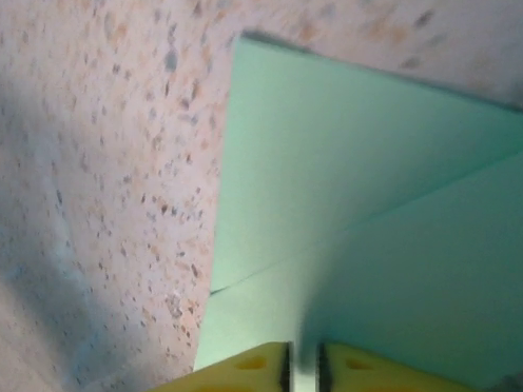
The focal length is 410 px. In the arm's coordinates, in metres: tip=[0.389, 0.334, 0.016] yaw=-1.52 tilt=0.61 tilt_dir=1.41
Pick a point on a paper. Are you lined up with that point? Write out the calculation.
Paper: at (332, 144)
Going straight down, the gripper lands at: (309, 359)
Offset right in the image ≈ 0.006 m
Offset up in the image ≈ 0.050 m
Image right, in the arm's axes = (cos(yaw), sin(yaw)) = (cos(-1.52), sin(-1.52)) = (0.051, -0.999)
Image up, in the arm's axes = (-sin(yaw), cos(yaw)) = (0.999, 0.051)
Move = offset right × image right + offset up × image up = 0.006 × (0.051, -0.999) + 0.050 × (0.999, 0.051) = (0.050, -0.003) m
Goal = tip + move = (0.389, 0.334) + (0.050, -0.003) = (0.439, 0.331) m
Length of the move = √(0.050² + (-0.003)²) = 0.050 m
Lined up (within 0.02 m)? 0.050 ≥ 0.02, so no
